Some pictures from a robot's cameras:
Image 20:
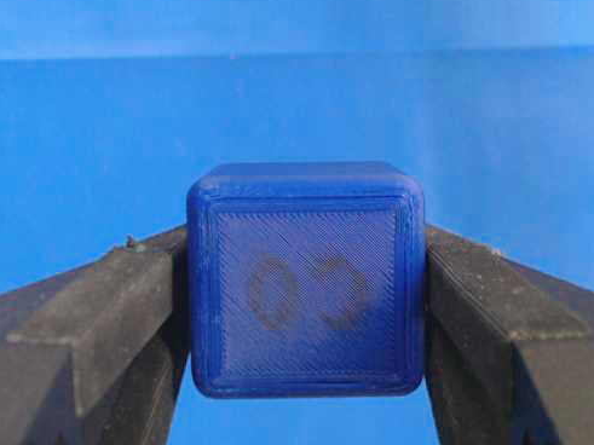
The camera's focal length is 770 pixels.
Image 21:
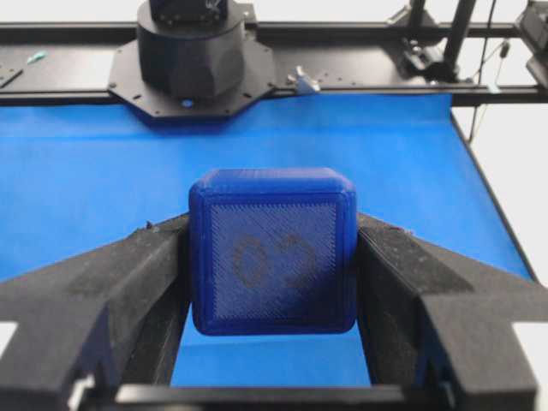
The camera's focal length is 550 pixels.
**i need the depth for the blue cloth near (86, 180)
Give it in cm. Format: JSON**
{"value_cm": 55.9}

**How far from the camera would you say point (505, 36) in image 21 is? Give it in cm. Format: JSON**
{"value_cm": 79.8}

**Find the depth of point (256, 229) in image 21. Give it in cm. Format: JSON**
{"value_cm": 13.0}

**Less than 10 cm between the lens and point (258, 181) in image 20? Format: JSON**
{"value": false}

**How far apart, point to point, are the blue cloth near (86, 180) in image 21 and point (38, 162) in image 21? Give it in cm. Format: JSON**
{"value_cm": 6.0}

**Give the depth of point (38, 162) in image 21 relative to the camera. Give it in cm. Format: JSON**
{"value_cm": 57.4}

